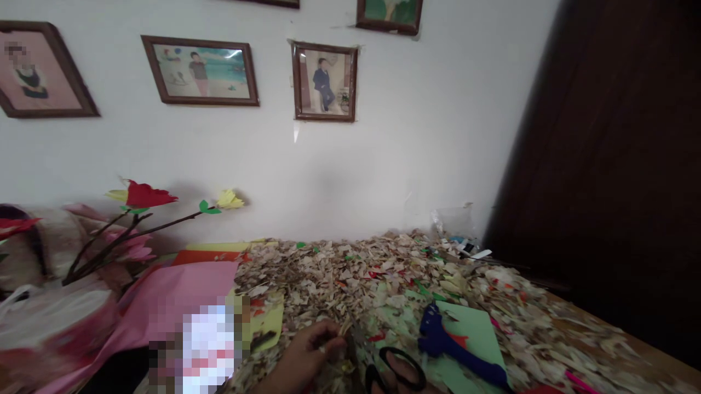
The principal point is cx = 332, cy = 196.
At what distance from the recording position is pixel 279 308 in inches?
14.25

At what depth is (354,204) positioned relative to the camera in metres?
0.56

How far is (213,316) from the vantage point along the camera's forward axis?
37.0 cm

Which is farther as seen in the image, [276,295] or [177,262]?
[177,262]

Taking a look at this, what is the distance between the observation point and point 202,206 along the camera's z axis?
431 millimetres

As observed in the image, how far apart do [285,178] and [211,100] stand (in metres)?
0.28

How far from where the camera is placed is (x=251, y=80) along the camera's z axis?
39.0 centimetres

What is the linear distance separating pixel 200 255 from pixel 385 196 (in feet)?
1.95

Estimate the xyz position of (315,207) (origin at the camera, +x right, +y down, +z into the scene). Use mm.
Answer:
(-52, 44, 543)

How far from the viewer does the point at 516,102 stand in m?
0.52

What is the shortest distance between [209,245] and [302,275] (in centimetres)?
30.5

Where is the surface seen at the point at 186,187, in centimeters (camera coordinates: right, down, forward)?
(-39.0, -3.2, 46.4)

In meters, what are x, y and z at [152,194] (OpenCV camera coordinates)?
(-0.345, -0.004, 0.332)

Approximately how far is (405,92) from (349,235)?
22.55 inches

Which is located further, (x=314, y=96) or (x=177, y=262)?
(x=177, y=262)

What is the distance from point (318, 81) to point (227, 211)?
51.0cm

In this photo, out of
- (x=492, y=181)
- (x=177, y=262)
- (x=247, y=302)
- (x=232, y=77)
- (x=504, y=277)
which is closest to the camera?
(x=247, y=302)

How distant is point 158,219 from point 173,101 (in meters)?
0.39

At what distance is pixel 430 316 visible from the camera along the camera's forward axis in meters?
0.32

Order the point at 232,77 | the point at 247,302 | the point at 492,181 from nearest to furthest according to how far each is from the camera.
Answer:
1. the point at 247,302
2. the point at 232,77
3. the point at 492,181

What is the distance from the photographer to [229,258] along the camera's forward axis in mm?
492

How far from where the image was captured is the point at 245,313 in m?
0.31

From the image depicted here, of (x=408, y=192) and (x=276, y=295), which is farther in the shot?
(x=408, y=192)
